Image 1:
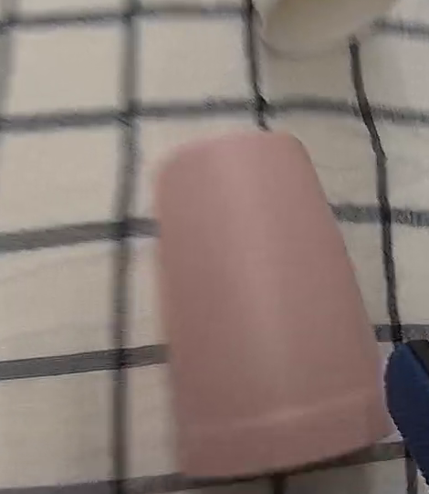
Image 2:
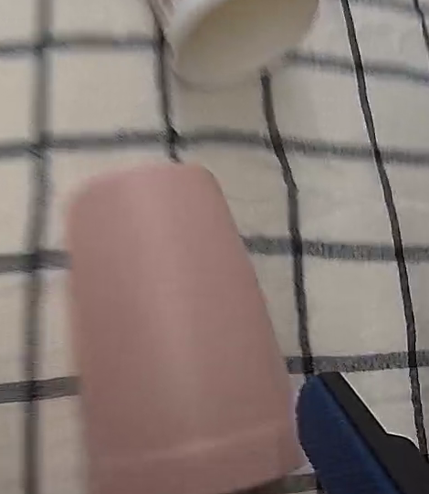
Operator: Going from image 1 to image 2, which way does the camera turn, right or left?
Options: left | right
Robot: right
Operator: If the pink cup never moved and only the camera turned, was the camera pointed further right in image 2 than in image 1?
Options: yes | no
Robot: yes
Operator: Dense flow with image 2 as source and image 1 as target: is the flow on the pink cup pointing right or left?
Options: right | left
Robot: right
